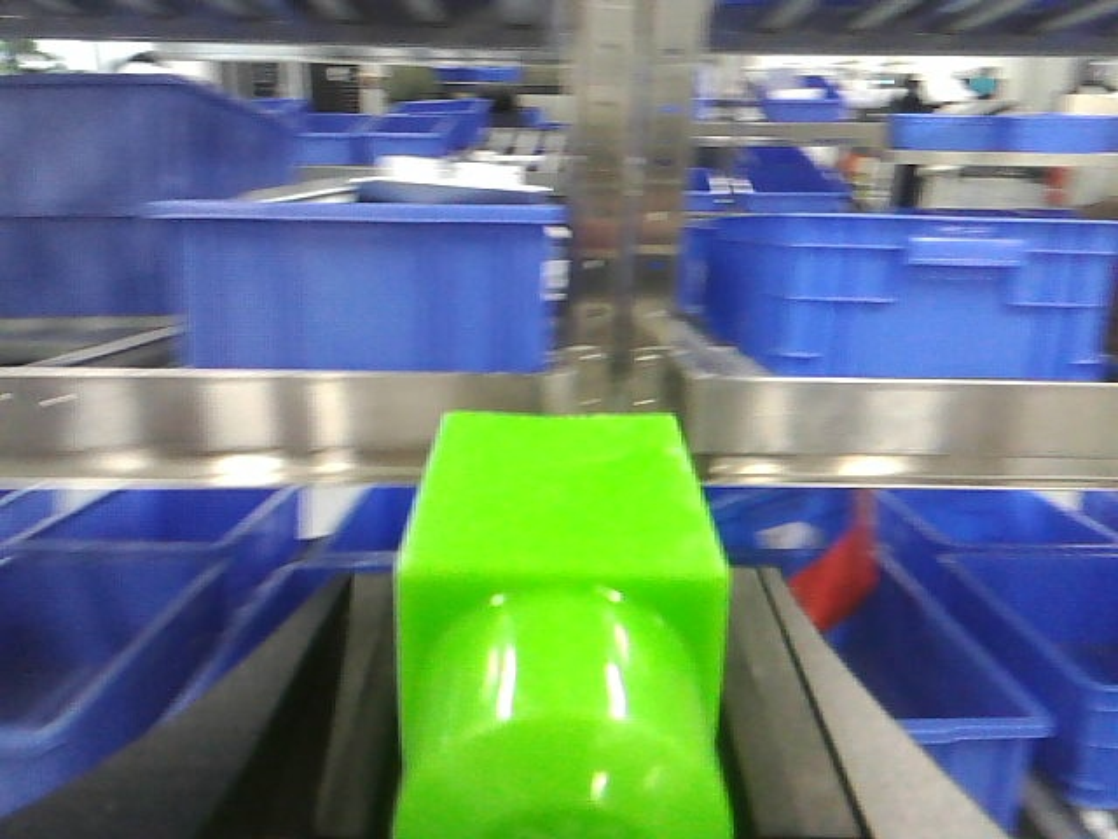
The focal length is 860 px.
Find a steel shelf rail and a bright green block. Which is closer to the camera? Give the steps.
Steel shelf rail: pixel (262, 422), depth ≈ 75.7 cm
Bright green block: pixel (559, 612), depth ≈ 8.2 cm
Comparison: 8.2 < 75.7
Closer: bright green block
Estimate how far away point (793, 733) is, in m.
0.082
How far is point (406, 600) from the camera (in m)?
0.085
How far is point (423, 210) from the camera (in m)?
0.751
